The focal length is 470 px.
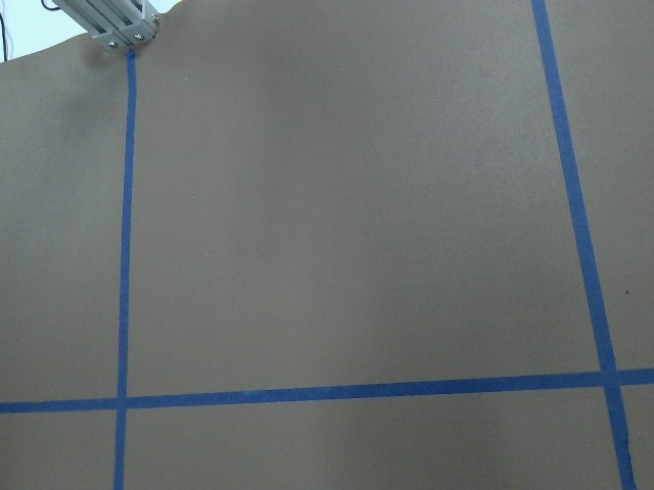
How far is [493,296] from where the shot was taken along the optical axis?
353 millimetres

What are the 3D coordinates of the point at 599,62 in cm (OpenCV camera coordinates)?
(21.3, -14.2, 36.8)

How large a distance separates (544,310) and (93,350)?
0.393 metres

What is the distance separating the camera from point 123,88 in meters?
0.501

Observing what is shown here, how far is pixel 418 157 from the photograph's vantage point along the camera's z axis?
39.3 centimetres

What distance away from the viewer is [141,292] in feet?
1.445

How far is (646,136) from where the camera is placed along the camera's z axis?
0.347 meters

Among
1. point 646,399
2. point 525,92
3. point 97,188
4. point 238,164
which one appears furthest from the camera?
point 97,188

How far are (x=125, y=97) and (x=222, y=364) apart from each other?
0.302 meters

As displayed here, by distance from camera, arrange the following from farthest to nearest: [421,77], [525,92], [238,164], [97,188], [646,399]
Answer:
[97,188], [238,164], [421,77], [525,92], [646,399]

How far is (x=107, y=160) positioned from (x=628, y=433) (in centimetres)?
50.7

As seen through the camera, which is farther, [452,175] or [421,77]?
[421,77]

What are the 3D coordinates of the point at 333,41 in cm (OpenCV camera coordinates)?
(0.6, -18.9, 44.0)

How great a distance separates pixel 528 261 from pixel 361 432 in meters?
0.180

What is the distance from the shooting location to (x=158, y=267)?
441mm

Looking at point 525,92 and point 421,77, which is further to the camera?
point 421,77

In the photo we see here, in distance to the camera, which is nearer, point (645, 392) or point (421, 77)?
point (645, 392)

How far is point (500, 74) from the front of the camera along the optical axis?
38.9cm

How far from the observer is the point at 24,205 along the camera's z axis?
506 millimetres

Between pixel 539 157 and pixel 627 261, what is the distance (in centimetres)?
9.9

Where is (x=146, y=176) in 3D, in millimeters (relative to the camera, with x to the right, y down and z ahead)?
(-179, -67, 468)

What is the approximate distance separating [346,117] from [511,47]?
0.484 ft

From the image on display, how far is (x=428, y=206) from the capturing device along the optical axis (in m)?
0.382
